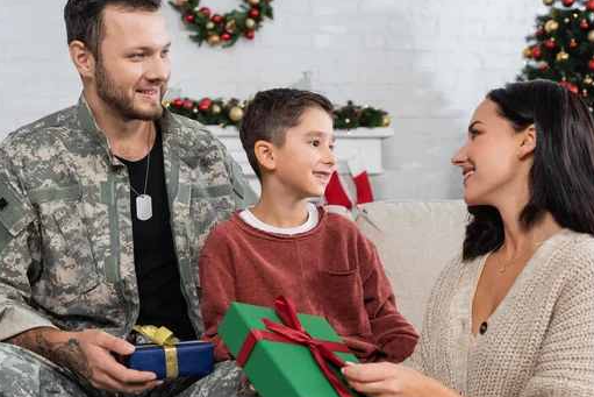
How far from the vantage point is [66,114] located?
2413 mm

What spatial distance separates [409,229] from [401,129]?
8.89 feet

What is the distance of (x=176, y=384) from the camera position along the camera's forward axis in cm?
214

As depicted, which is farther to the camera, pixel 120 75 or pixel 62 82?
pixel 62 82

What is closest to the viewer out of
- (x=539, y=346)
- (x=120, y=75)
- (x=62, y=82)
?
(x=539, y=346)

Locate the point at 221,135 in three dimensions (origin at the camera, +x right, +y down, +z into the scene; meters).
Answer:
(-0.39, -0.32, 4.79)

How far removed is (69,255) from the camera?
2.26 meters

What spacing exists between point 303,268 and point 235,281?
6.4 inches

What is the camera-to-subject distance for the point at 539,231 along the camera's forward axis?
1.75 meters

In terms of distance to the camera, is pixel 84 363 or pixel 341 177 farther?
pixel 341 177

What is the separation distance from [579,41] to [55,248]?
3.27 m

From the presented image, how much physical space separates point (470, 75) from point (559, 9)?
1067mm

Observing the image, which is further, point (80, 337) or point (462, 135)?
point (462, 135)

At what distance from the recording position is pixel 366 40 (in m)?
5.48

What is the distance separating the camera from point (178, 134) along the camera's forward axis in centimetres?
243

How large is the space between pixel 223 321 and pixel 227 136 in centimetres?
321

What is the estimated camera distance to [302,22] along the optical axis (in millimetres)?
5320

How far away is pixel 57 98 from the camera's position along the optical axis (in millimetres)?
4891

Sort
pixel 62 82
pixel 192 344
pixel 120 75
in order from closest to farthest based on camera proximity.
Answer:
pixel 192 344 → pixel 120 75 → pixel 62 82

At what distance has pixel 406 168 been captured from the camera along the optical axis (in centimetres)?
562

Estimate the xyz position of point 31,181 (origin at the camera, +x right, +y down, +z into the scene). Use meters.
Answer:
(-0.65, -0.04, 2.27)

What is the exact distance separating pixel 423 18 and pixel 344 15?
0.51m

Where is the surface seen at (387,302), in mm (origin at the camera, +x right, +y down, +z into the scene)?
(220, 251, 2239)
